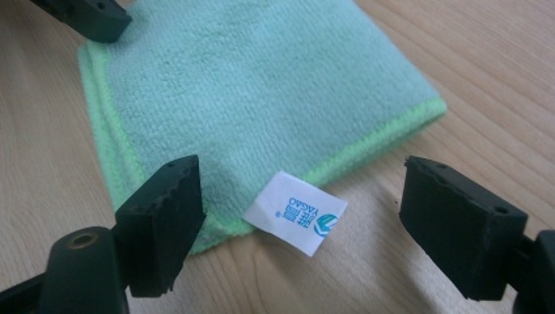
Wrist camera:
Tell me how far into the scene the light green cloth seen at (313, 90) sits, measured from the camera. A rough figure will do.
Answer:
5 inches
